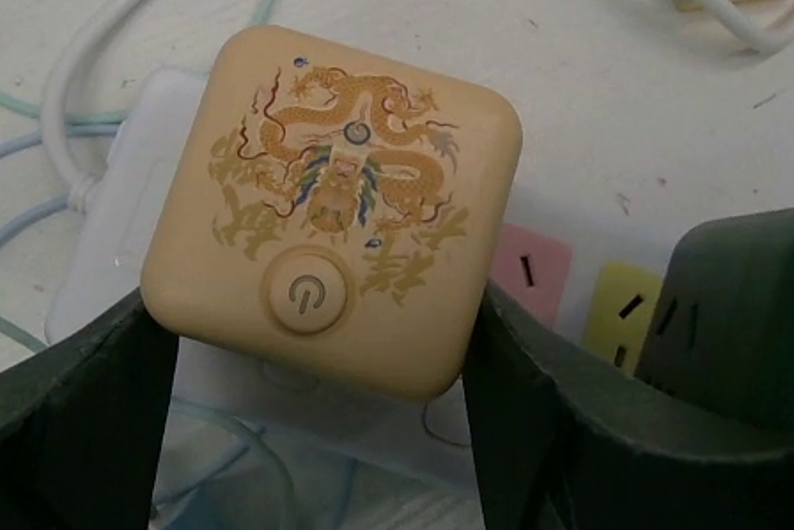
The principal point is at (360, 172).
Prompt: where is the white power strip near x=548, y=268 relative to the camera? answer as x, y, z in mm, using x right, y down, z forward.
Response: (55, 28, 203)

Prompt: so where's the beige cube plug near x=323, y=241 relative to the camera? x, y, z please, in mm, axes x right, y down, z forward.
Response: (-6, 11, 111)

